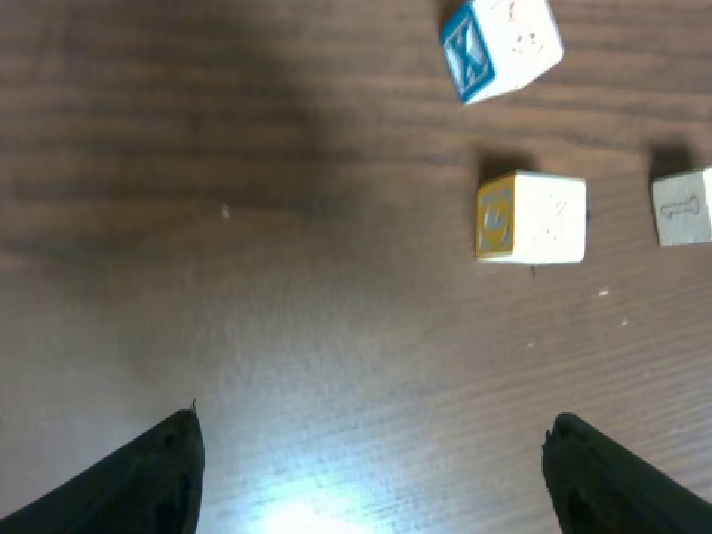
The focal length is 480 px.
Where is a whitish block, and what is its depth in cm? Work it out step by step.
Position in the image: (502, 45)
Edge pixels: (448, 60), (555, 25)
Apparent size = √((555 - 448)² + (60 - 25)²) = 113 px
Actual size ≈ 4.2 cm
Depth = focal length × actual size / apparent size = 480 × 4.2 / 113 = 17.8 cm
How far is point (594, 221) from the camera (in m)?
0.219
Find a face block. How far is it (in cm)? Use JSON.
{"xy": [706, 200], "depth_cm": 20.0}
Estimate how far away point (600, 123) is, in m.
0.223
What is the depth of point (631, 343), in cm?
22.2
